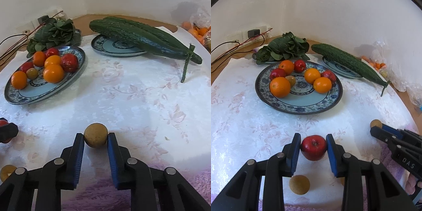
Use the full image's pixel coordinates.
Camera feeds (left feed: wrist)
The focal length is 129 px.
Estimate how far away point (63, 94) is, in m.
0.191
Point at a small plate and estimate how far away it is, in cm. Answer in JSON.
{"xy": [116, 46], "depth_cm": 25.4}
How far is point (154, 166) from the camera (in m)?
0.103
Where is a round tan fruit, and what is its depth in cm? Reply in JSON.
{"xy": [95, 135], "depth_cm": 11.3}
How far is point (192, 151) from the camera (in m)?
0.099
